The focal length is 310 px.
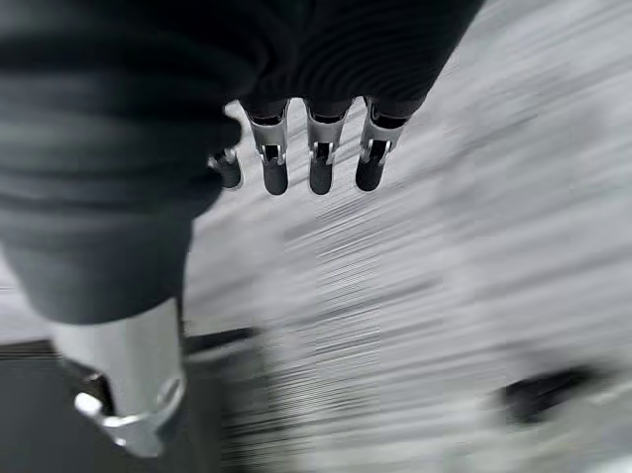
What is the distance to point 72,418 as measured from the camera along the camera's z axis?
0.36 meters

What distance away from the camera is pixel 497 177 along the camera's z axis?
58.9cm

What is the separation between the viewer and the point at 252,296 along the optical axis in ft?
2.57

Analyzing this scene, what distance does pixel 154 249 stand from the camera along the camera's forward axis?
0.06 meters

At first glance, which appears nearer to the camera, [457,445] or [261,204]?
[457,445]

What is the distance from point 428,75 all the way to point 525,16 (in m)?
0.73

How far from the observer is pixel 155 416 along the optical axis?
0.247ft

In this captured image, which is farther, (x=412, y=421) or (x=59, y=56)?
(x=412, y=421)

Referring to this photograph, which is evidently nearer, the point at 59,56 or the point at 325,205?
the point at 59,56

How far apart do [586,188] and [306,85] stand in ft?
2.05

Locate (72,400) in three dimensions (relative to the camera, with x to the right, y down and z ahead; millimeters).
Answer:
(-301, 203, 364)

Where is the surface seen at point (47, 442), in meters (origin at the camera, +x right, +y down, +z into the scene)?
(-0.304, 0.234, 0.326)

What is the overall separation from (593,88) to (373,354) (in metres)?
0.60

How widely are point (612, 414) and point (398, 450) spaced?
1.109ft

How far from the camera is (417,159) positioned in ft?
2.15

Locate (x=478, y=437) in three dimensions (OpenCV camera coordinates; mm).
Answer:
(276, 343, 533)

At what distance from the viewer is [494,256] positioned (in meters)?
0.57

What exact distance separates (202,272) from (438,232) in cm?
62.2

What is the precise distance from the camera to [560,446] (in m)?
0.49

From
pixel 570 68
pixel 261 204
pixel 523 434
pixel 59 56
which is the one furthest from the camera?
pixel 261 204

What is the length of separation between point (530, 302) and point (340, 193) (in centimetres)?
40.8

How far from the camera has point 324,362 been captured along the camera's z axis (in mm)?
671

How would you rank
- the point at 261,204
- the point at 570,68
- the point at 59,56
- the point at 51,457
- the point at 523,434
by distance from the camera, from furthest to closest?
the point at 261,204, the point at 570,68, the point at 523,434, the point at 51,457, the point at 59,56
